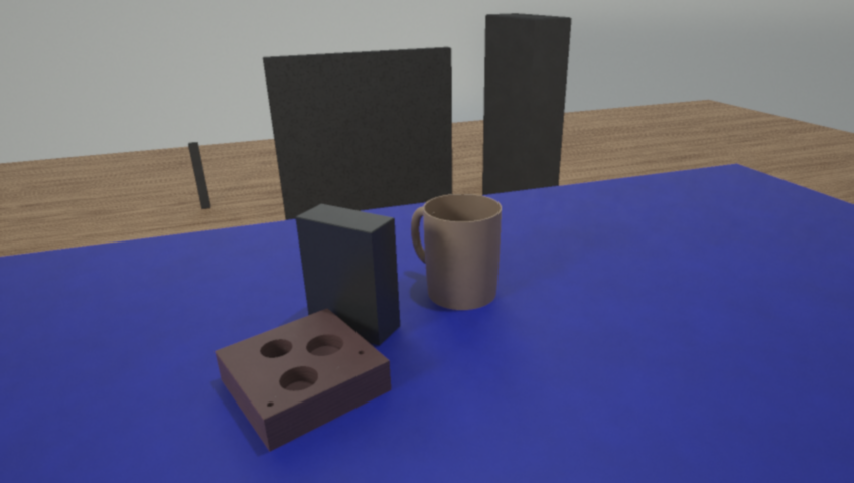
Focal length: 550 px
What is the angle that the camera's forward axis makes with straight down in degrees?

65

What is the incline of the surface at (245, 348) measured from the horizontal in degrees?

0

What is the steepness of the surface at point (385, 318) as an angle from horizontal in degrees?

90

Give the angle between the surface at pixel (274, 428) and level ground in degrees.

90

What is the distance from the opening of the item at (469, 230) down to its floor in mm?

89

